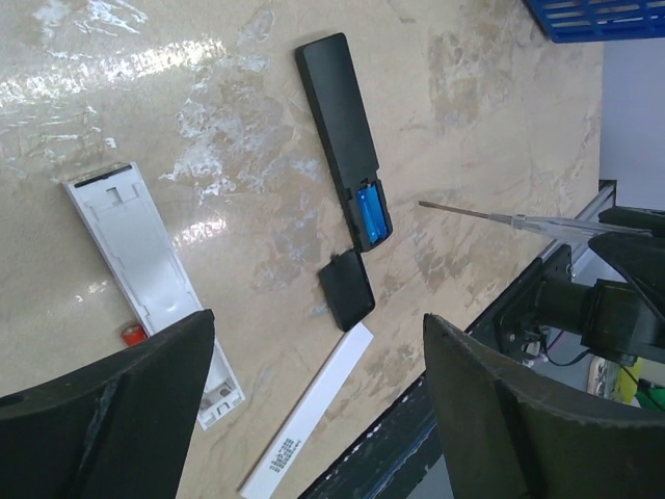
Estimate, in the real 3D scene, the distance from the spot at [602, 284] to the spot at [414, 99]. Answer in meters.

around 0.327 meters

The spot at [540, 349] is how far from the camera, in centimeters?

around 55.5 centimeters

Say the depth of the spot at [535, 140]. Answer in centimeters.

around 47.7 centimeters

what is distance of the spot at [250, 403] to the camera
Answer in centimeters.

around 27.6 centimeters

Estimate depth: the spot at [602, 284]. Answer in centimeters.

around 46.9 centimeters

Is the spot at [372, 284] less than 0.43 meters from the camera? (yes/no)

yes

